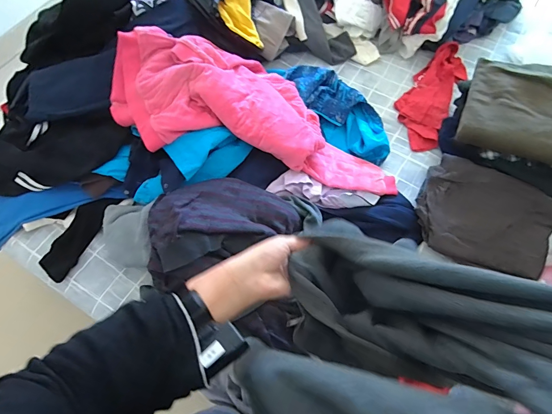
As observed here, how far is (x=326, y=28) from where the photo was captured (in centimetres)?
114.4

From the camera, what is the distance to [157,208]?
2.568ft

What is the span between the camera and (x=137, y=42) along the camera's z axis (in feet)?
2.63

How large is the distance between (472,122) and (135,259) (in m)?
0.88

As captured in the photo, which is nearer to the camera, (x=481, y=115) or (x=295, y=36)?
(x=481, y=115)

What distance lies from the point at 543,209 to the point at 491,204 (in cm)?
16.1

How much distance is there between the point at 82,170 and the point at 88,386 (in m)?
0.67

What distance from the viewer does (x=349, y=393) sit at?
28.7 centimetres

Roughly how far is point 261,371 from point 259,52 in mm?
905

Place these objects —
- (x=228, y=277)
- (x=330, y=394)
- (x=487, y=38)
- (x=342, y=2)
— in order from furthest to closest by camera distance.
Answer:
(x=487, y=38)
(x=342, y=2)
(x=228, y=277)
(x=330, y=394)

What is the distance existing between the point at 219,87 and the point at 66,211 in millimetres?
487

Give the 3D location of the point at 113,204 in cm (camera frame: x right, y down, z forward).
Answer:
(-41.1, -0.6, 89.2)

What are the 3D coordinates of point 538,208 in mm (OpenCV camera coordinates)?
(686, 4, 914)

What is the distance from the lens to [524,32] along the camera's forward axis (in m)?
1.20

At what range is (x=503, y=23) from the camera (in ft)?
3.93

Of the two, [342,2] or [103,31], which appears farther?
[342,2]

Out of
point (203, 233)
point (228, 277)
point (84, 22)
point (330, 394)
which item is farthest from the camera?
point (84, 22)

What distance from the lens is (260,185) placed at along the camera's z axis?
2.942 ft

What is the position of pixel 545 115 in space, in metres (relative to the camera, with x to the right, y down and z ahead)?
(0.648, -0.222, 0.836)

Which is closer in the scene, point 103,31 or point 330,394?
point 330,394

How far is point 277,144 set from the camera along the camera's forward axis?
2.832 feet

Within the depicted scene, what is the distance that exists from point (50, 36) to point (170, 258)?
594 mm

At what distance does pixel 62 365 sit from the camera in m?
0.32
